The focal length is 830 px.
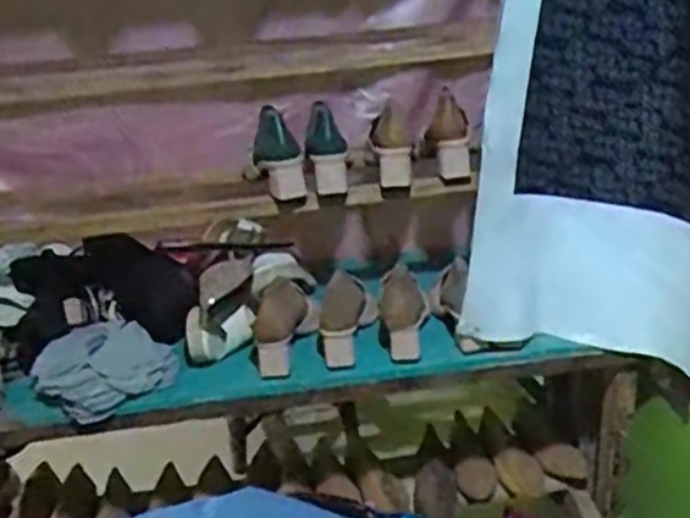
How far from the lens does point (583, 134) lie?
4.129ft

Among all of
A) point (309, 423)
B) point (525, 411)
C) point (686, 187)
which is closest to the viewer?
point (686, 187)

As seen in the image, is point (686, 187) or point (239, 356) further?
point (239, 356)

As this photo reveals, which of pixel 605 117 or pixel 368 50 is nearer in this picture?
pixel 605 117

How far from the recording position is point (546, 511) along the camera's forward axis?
5.199ft

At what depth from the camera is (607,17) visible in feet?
3.972

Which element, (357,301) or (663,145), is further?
(357,301)

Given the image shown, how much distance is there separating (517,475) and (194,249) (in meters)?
0.743

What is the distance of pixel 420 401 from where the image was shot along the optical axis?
7.293 feet

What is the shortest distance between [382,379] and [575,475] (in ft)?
1.751

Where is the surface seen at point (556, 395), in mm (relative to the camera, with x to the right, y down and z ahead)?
(449, 289, 1757)

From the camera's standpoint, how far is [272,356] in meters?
1.301

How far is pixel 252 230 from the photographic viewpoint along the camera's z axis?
142.7cm

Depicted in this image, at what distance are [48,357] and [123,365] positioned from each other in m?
0.136

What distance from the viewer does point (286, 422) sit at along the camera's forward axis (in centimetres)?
222.0

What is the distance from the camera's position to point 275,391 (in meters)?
1.307

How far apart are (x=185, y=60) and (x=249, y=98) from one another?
12.8 centimetres

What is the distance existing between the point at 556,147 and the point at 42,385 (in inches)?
34.45

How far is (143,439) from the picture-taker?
166.5 centimetres

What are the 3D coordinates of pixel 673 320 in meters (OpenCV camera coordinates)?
(0.501, 0.094, 1.256)

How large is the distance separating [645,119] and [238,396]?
2.468ft

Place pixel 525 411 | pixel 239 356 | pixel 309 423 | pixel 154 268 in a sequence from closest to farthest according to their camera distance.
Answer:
pixel 239 356, pixel 154 268, pixel 525 411, pixel 309 423

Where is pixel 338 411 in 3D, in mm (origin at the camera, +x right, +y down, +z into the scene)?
(-16, 410, 2250)
